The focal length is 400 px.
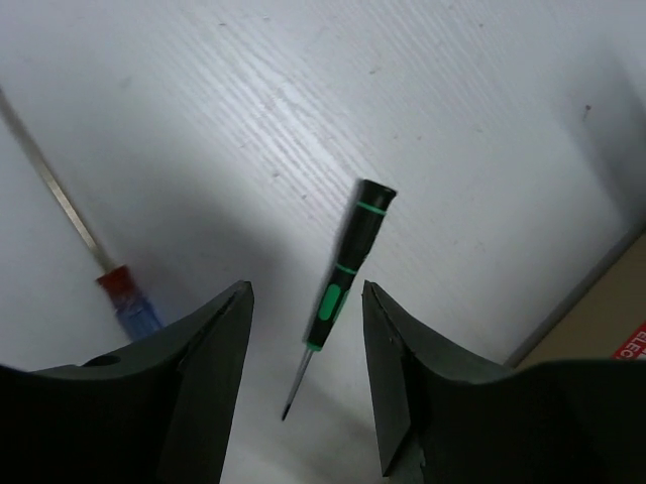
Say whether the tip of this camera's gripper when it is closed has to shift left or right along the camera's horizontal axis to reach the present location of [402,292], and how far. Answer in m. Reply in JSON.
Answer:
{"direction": "right", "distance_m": 0.053}

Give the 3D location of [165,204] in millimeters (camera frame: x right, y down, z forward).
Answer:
(-77, -21, 191)

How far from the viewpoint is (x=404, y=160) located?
216 mm

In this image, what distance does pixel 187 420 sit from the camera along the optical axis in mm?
80

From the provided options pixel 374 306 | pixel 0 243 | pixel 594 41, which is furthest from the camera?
pixel 594 41

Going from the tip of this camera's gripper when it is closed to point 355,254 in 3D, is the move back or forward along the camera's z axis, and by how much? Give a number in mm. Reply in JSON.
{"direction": "forward", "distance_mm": 60}

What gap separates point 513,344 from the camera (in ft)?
0.859

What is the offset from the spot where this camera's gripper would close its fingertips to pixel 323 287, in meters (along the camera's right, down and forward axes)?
(0.006, 0.006, 0.071)

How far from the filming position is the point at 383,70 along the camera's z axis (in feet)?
0.666

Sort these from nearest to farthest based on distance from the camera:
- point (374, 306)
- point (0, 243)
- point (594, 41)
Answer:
point (374, 306), point (0, 243), point (594, 41)

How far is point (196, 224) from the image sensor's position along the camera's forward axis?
0.646ft

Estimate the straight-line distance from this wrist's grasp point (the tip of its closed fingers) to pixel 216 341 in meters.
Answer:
0.054

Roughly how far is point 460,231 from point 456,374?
180 millimetres

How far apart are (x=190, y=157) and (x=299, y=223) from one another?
2.47 inches

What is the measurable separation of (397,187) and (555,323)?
0.152 m

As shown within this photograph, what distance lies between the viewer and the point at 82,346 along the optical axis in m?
0.196

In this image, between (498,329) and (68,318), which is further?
(498,329)

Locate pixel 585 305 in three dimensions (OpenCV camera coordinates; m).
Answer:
(0.167, 0.036, 0.249)

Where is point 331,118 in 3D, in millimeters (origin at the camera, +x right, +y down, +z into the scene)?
(4, -66, 202)

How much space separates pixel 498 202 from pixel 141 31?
207mm

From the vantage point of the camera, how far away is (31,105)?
17.0cm

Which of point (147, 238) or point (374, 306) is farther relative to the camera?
point (147, 238)

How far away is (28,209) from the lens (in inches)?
7.00

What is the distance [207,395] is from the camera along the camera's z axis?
0.093 metres

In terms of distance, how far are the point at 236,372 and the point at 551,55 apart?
0.239 m

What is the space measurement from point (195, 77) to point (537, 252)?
0.733 ft

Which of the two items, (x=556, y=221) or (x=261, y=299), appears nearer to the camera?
(x=261, y=299)
